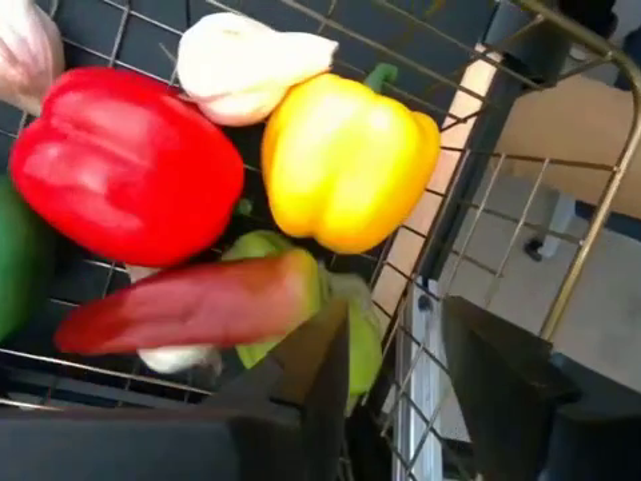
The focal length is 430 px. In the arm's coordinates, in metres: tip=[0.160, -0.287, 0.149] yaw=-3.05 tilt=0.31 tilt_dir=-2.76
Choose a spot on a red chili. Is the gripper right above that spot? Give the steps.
Red chili: pixel (183, 306)
Where the gripper would land: (318, 238)
Gap right in the picture ≈ -0.059 m
Gap up in the picture ≈ -0.026 m
Picture right, in the arm's axes = (cos(yaw), sin(yaw)) = (cos(-3.05), sin(-3.05)) = (-0.996, -0.091)
Picture up, in the arm's axes = (-sin(yaw), cos(yaw)) = (0.091, -0.996)
Move = gap right · picture right + gap up · picture up = -0.059 · (-0.996, -0.091) + (-0.026) · (0.091, -0.996) = (0.056, 0.031) m
Target = tip + move = (0.160, -0.287) + (0.056, 0.031) = (0.216, -0.256) m
Length of the move = √(0.056² + 0.031²) = 0.064 m
Lined up (within 0.02 m)? 0.064 ≥ 0.02, so no
